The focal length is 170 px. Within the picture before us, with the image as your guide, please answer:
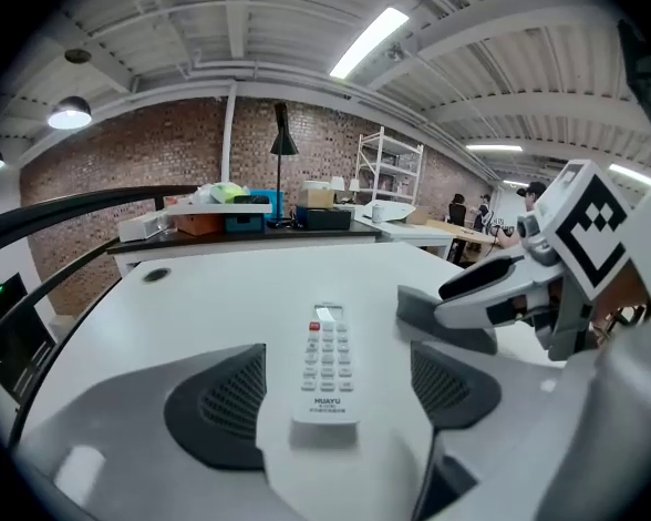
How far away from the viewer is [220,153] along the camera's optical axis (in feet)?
6.568

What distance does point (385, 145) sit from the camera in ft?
7.673

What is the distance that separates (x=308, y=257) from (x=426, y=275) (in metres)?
0.269

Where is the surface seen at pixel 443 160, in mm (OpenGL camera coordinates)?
(2873, 2521, -3217)

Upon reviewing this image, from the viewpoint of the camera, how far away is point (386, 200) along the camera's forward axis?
3.112 meters

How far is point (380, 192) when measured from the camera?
2.397 m

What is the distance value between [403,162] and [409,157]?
0.526 feet

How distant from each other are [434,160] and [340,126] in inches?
96.66

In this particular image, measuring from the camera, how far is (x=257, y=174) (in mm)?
2293

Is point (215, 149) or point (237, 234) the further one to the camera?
point (215, 149)

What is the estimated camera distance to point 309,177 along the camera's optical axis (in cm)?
255.6

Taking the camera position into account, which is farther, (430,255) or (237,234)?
(237,234)

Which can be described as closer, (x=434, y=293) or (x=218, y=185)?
(x=434, y=293)

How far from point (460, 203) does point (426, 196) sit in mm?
1148

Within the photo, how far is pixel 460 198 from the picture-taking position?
2409 mm

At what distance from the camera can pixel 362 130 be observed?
2461mm

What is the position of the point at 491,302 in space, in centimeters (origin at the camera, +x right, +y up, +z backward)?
(12.4, -3.1, -9.0)
